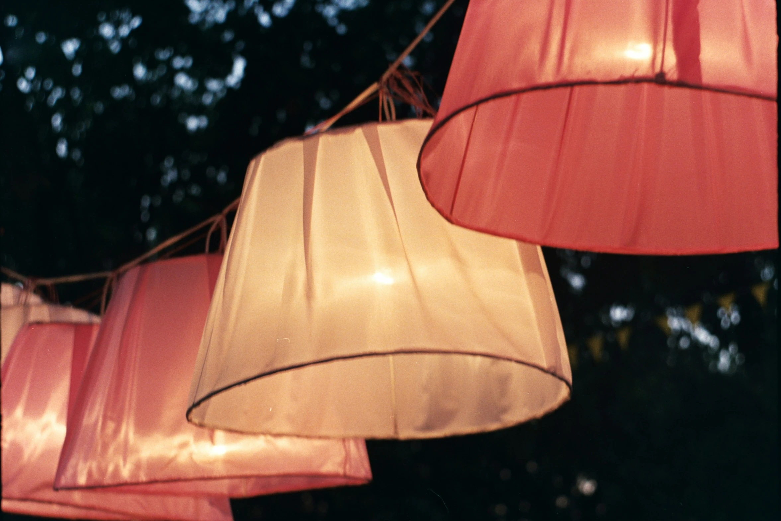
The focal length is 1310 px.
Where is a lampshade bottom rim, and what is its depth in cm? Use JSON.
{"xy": [469, 425], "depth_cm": 116.7}
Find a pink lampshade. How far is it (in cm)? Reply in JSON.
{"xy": [155, 405], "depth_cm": 114.8}
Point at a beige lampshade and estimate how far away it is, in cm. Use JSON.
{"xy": [372, 304], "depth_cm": 92.8}
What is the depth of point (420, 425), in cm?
119.1
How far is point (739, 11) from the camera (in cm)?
79.5
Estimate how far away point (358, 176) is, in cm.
98.1
